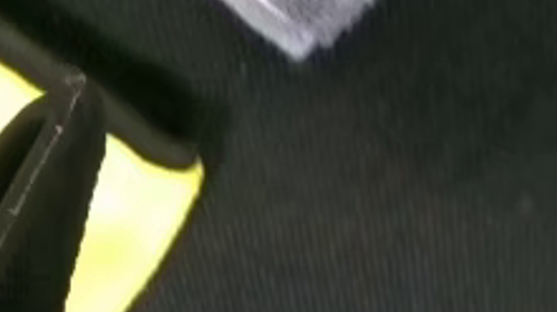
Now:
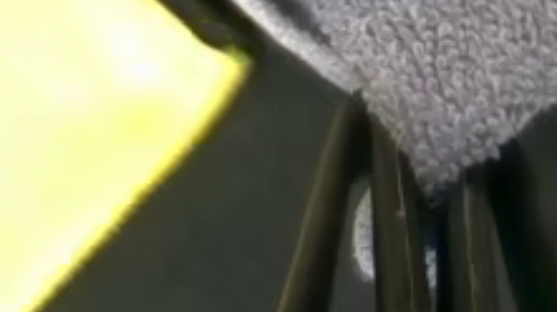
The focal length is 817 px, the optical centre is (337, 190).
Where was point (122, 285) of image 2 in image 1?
out of view
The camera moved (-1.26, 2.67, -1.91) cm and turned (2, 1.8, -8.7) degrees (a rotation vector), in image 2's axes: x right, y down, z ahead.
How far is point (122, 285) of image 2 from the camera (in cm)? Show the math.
Match in image 1: out of view, so can't triangulate
Estimated depth: about 21.8 cm
